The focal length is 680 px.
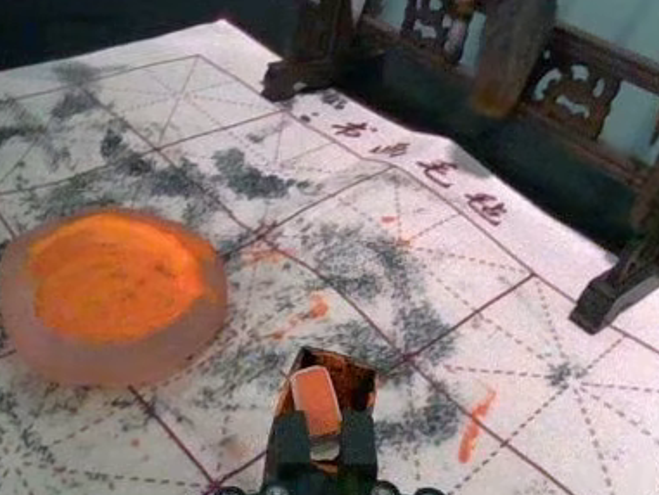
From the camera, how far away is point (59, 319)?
0.863ft

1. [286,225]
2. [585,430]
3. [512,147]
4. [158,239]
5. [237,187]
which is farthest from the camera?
[512,147]

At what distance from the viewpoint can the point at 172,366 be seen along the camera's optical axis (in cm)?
26.6

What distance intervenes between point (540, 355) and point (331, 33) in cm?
26.0

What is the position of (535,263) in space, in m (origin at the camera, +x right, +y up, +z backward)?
(0.104, -0.008, -0.353)

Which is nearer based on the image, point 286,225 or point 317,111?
point 286,225

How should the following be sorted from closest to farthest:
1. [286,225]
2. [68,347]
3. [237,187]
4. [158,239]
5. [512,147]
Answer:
[68,347], [158,239], [286,225], [237,187], [512,147]

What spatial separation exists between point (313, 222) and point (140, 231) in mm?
89

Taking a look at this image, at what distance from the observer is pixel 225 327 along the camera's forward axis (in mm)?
290

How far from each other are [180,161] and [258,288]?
11.4 centimetres

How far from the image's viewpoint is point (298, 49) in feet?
1.48

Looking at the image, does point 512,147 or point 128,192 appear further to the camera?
point 512,147

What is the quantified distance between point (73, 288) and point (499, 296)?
19.4 centimetres

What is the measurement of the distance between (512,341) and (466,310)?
25 mm

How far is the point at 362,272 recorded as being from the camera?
0.32 metres

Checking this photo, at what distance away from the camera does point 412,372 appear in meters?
0.29

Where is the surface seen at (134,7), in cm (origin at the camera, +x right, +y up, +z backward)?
(-16.4, 20.2, -55.4)

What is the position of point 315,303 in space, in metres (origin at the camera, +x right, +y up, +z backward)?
(-0.006, -0.025, -0.303)

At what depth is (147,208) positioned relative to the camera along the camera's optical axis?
349 mm

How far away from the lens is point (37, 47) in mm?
473

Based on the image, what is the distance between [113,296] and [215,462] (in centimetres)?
8.3

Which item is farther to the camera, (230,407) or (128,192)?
(128,192)

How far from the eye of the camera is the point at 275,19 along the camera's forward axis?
22.45 inches
